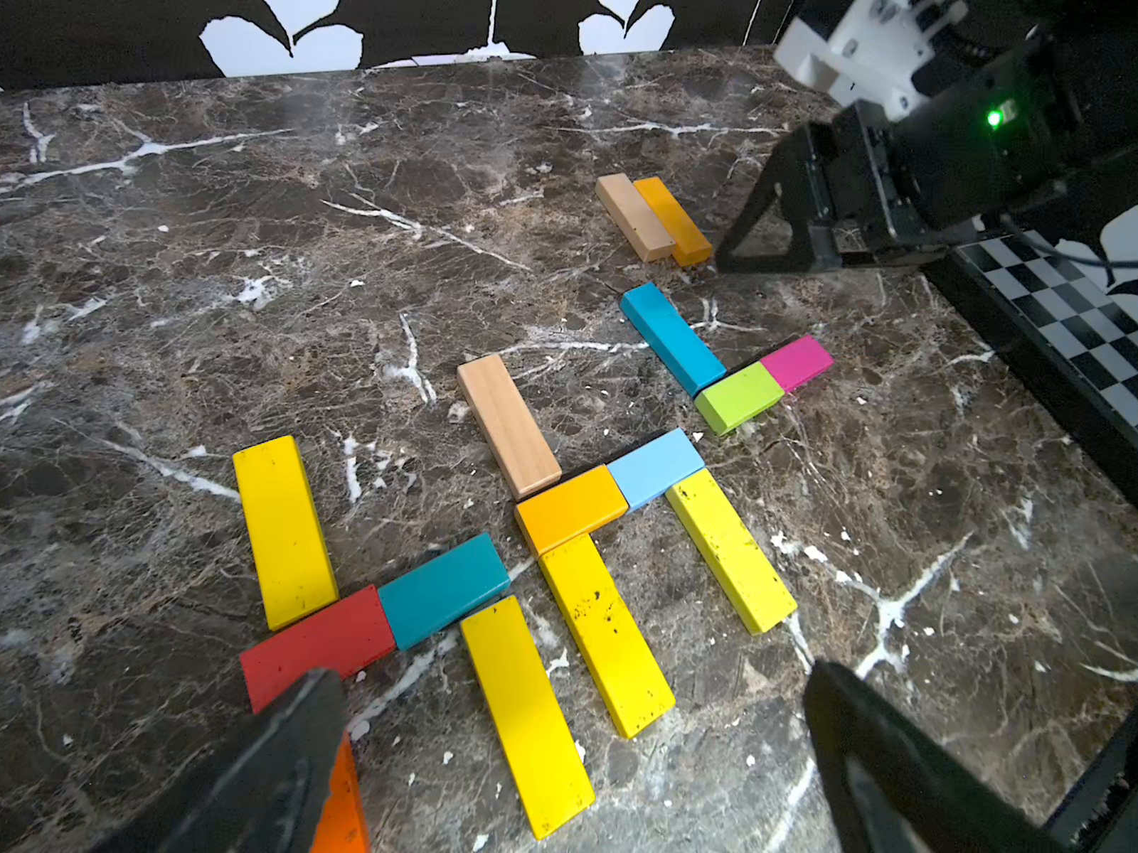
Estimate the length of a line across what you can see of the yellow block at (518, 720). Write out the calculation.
Actual size ≈ 3.0 cm
Endpoints: (496, 729), (559, 705)
Apparent size = √((559 - 496)² + (729 - 705)²) = 67 px
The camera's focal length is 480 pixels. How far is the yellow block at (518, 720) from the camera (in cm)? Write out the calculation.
Depth = focal length × actual size / apparent size = 480 × 3.0 / 67 = 21.5 cm
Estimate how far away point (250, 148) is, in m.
0.384
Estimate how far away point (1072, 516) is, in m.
0.359
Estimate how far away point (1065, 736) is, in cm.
27.7
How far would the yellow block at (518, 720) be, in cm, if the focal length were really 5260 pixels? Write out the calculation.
Depth = focal length × actual size / apparent size = 5260 × 3.0 / 67 = 235.5 cm
